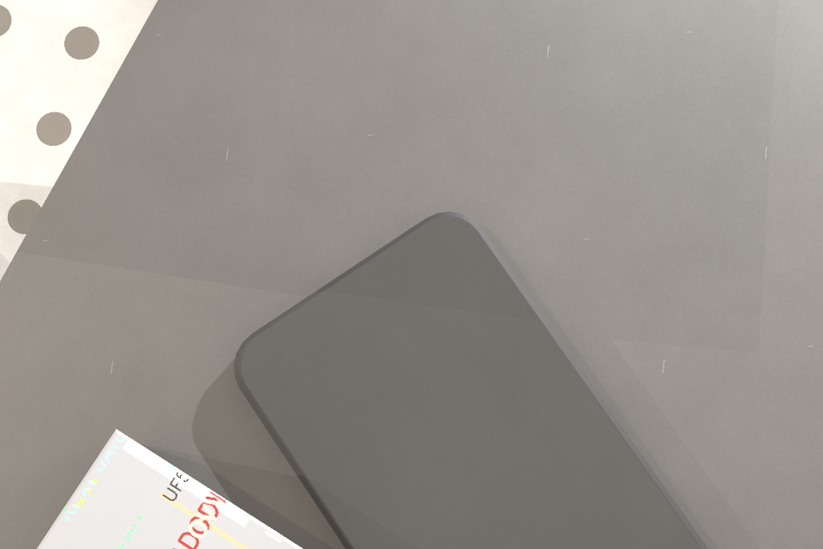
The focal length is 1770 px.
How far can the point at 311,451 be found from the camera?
45.7 centimetres

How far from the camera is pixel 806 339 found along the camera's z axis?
1.539 feet

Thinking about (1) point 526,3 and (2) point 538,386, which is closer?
(2) point 538,386

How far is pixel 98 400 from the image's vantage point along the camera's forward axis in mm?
470

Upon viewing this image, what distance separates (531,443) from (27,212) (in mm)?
628

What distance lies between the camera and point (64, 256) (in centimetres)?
47.9

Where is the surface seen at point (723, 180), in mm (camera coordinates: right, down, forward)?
(84, -25, 479)

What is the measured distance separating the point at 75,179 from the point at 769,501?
20.4cm

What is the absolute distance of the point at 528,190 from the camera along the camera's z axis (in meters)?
0.48

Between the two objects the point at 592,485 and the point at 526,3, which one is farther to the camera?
the point at 526,3

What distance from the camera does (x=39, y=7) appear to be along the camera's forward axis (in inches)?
41.42

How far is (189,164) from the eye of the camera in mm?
483

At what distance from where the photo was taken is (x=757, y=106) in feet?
1.58

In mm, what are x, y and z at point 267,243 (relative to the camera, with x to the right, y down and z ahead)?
(-39, -8, 478)

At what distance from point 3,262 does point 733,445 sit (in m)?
0.64

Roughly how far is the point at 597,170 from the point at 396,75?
0.06m

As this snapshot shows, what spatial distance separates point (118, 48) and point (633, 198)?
2.045 feet

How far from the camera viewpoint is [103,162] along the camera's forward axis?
1.588ft

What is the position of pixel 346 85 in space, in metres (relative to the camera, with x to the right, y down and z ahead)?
(-0.018, -0.052, 0.487)

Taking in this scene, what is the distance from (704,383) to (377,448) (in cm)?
8.8
